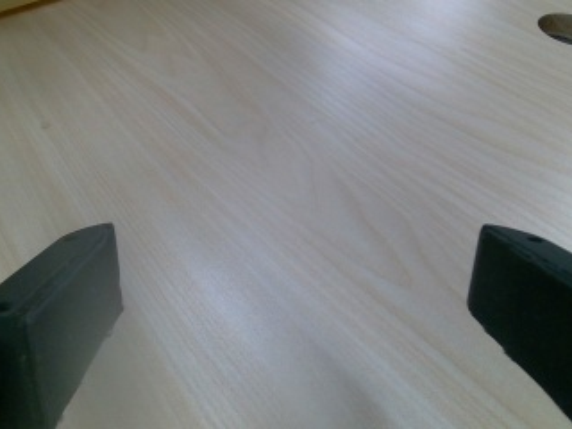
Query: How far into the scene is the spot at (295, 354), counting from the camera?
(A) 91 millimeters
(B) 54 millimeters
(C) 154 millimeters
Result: (C)
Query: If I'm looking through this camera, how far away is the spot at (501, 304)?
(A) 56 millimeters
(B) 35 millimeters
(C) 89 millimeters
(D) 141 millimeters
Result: (C)
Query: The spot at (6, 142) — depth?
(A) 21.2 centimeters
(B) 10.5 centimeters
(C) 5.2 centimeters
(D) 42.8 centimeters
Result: (A)
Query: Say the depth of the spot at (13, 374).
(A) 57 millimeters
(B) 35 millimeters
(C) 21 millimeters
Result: (A)
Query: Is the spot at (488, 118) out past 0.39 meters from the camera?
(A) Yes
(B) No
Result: (B)
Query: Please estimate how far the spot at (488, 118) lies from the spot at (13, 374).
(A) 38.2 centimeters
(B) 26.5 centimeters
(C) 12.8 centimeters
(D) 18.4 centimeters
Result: (B)
